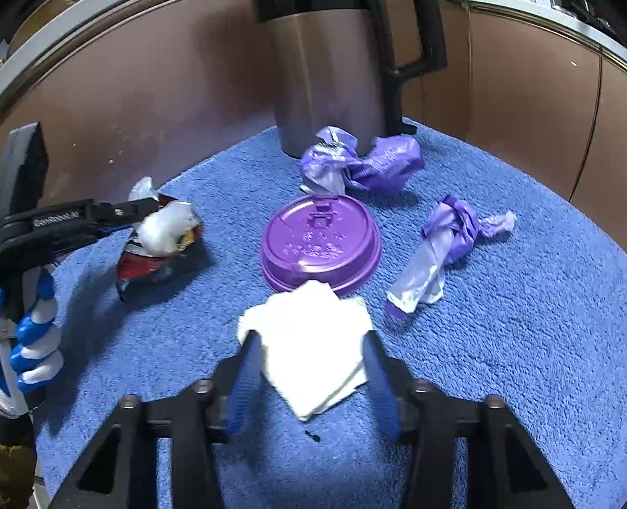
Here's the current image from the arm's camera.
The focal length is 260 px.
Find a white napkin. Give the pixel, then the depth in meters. 312,345, 0.12 m
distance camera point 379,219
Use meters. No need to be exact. 0.19
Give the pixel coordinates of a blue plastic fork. Not in view
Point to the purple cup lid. 320,244
